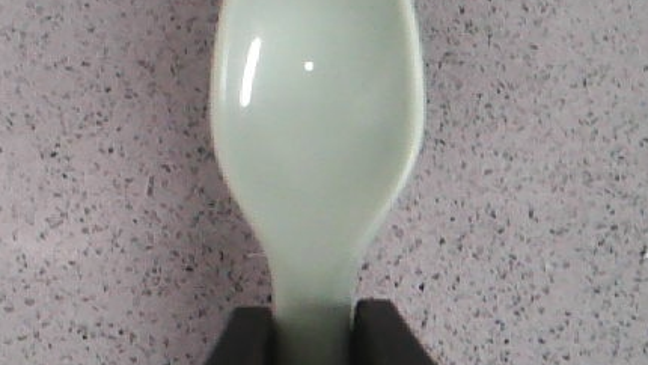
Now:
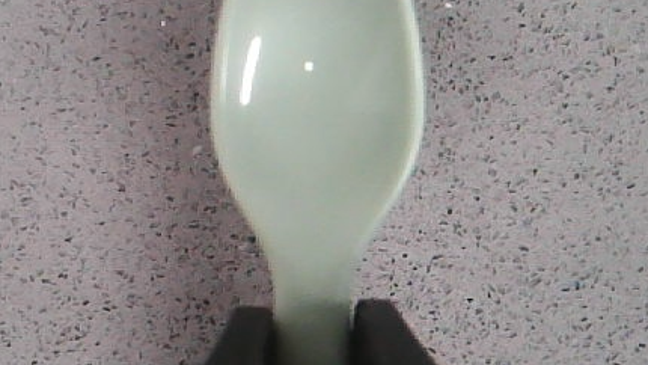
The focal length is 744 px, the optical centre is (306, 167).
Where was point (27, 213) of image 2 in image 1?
[52, 1]
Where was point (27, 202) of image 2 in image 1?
out of view
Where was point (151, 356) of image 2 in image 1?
[170, 138]
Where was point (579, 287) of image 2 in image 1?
[586, 80]
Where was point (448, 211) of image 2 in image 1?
[460, 8]
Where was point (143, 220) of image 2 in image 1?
[164, 11]
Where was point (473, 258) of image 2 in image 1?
[484, 52]
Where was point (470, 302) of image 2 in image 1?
[480, 93]
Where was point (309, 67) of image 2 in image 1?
moved
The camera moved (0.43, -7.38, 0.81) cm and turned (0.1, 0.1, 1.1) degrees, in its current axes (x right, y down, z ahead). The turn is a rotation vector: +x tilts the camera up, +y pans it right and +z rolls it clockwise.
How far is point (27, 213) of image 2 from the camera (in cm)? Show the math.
Match in image 1: (52, 1)
Lens distortion: small
Corrected for the turn = (52, 1) rotated by (-0.1, -0.1, -1.1) degrees = (48, 7)
Shift in y = 7 - 213 = -206 px
Pixels from centre = 7 - 167 = -160 px
Depth = (focal length * move down - pixels from centre * move ahead) / shift = (744 * (-7.38) - (-160) * 0.81) / (-206) = (-5490.72 - (-129.6)) / (-206) = -5361.12 / (-206) = 26.0 cm
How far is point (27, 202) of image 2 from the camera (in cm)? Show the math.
Match in image 1: out of view, so can't triangulate
Depth ≈ 26.2 cm
